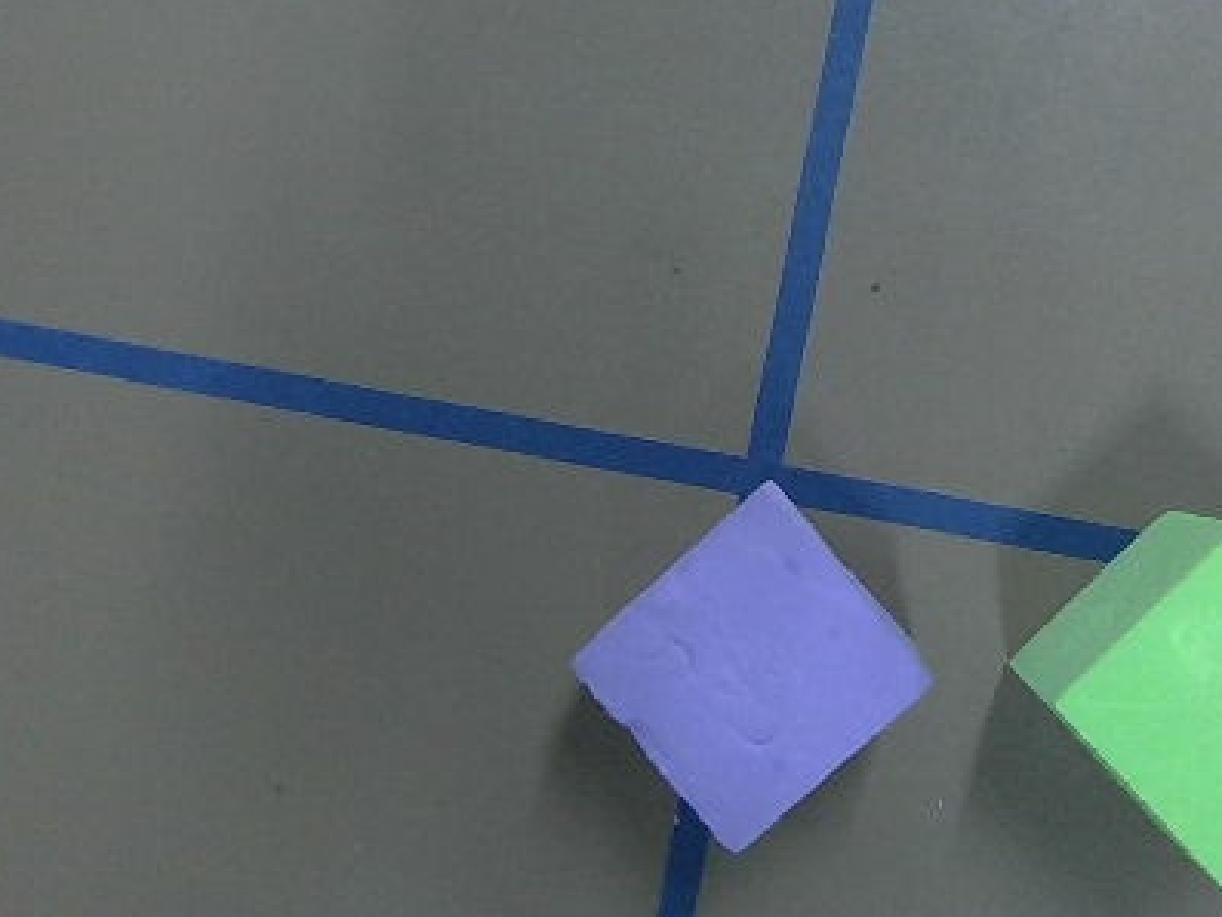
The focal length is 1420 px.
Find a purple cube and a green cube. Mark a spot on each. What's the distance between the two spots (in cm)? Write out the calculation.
Purple cube: pixel (752, 669), depth ≈ 32.3 cm
Green cube: pixel (1211, 684), depth ≈ 32.1 cm
Gap in the image plane ≈ 10.4 cm
Depth gap = 32.3 − 32.1 = 0.2 cm
Straight-line distance = √(gap in the image plane² + depth gap²) = √(10.4² + 0.2²) = 10.4 cm
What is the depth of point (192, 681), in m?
0.379
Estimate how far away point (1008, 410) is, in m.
0.385
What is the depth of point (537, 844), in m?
0.377
